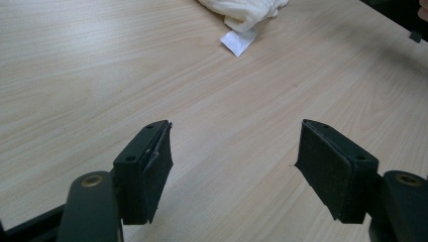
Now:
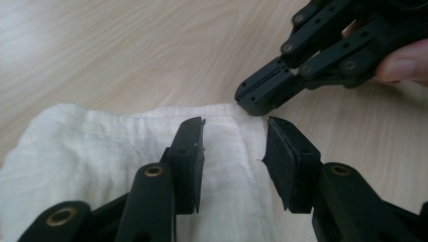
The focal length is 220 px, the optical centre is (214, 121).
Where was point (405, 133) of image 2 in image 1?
[411, 90]
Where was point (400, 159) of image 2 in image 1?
[405, 98]
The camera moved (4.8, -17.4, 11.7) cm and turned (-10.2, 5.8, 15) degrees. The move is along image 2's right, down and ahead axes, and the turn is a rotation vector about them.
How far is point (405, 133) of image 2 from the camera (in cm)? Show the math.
Same point in image 1: (411, 90)
Lens distortion: small
Corrected for the turn = (411, 90) rotated by (10.2, -5.8, -15) degrees = (365, 6)
Disparity in y = 6 - 133 = -127 px
Pixels from centre = 6 - 121 = -115 px
Depth = (focal length * move down - pixels from centre * move ahead) / disparity = (220 * (-17.4) - (-115) * 11.7) / (-127) = (-3828 - (-1345.5)) / (-127) = -2482.5 / (-127) = 19.5 cm
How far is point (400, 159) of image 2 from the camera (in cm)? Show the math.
Same point in image 1: (405, 98)
Lens distortion: small
Corrected for the turn = (405, 98) rotated by (10.2, -5.8, -15) degrees = (361, 16)
Disparity in y = 16 - 159 = -143 px
Pixels from centre = 16 - 121 = -105 px
Depth = (focal length * move down - pixels from centre * move ahead) / disparity = (220 * (-17.4) - (-105) * 11.7) / (-143) = (-3828 - (-1228.5)) / (-143) = -2599.5 / (-143) = 18.2 cm
